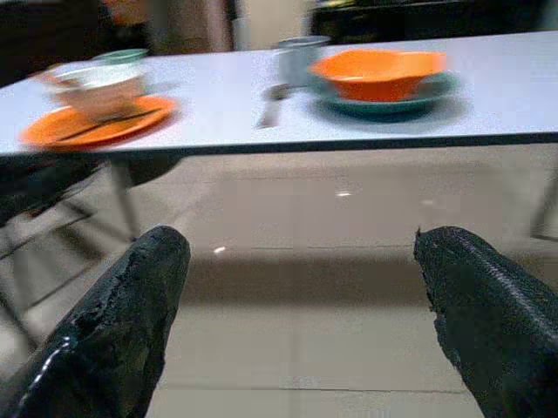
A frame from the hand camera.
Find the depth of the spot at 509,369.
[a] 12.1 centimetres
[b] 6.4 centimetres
b
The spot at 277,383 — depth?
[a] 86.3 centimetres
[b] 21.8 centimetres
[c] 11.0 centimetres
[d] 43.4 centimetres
a
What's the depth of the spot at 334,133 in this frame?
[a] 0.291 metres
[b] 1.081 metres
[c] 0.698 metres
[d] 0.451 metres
d
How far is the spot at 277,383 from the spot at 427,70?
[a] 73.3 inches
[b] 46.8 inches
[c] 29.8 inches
c
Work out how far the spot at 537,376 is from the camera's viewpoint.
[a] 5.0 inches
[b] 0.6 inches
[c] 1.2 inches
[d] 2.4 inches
d
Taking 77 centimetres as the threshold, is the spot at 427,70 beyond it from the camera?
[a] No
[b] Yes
a
